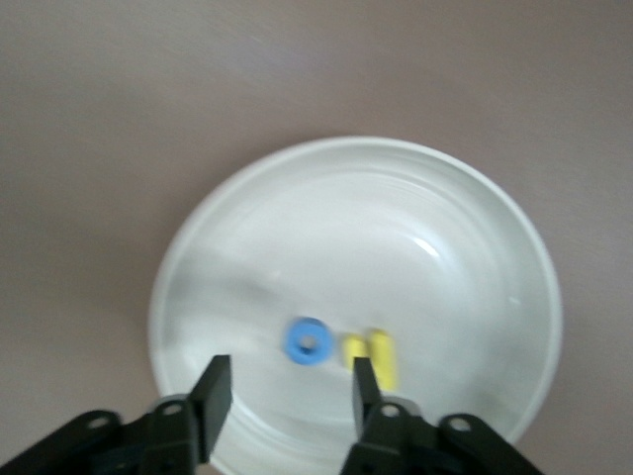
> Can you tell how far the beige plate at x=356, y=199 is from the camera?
about 7.5 inches
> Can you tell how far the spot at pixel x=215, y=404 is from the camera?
about 5.3 inches
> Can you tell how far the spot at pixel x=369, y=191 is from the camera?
about 7.4 inches
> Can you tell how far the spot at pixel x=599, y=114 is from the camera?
about 7.6 inches
